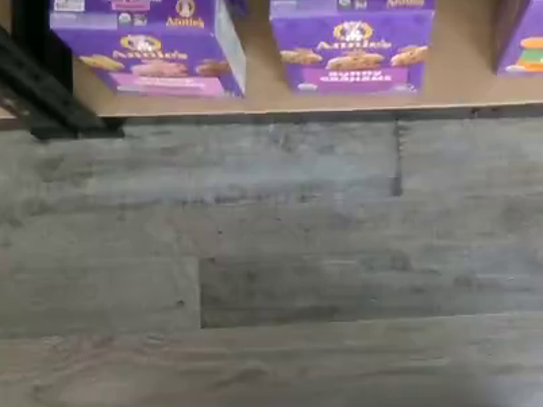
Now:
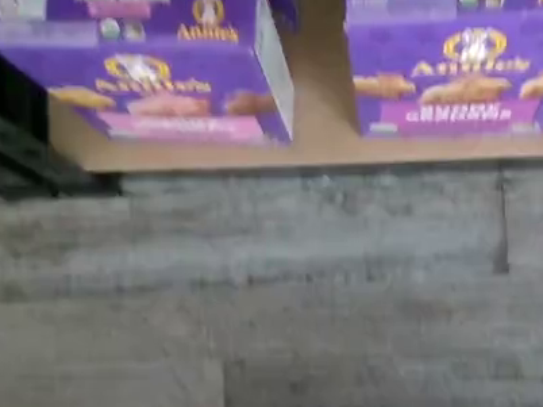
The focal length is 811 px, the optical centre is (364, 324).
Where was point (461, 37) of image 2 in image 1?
[342, 26]
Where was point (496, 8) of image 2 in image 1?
[362, 9]
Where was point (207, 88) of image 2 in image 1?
[185, 57]
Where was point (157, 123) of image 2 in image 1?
[151, 81]
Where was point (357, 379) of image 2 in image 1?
[294, 270]
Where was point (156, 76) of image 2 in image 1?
[152, 48]
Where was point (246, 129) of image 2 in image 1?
[212, 86]
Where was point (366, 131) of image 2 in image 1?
[296, 89]
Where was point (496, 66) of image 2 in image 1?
[370, 45]
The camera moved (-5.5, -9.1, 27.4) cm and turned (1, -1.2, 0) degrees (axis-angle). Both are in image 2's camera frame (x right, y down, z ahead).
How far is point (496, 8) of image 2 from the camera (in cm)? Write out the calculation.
In image 1: (362, 9)
Lens distortion: small
With the camera's turn undone = (362, 9) rotated by (-1, 1.2, 0) degrees = (379, 25)
Parallax in x = 379 - 496 = -117 px
Pixels from centre = 379 - 364 = 15 px
Depth = (focal length * move right - pixels from centre * move ahead) / parallax = (811 * (-5.5) - 15 * 27.4) / (-117) = (-4460.5 - 411) / (-117) = -4871.5 / (-117) = 41.6 cm
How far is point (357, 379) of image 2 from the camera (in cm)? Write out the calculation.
In image 1: (294, 270)
Lens distortion: small
With the camera's turn undone = (294, 270) rotated by (-1, 1.2, 0) degrees = (311, 284)
Parallax in y = 284 - 379 = -95 px
Pixels from centre = 284 - 324 = -40 px
Depth = (focal length * move down - pixels from centre * move ahead) / parallax = (811 * (-9.1) - (-40) * 27.4) / (-95) = (-7380.1 - (-1096)) / (-95) = -6284.1 / (-95) = 66.1 cm
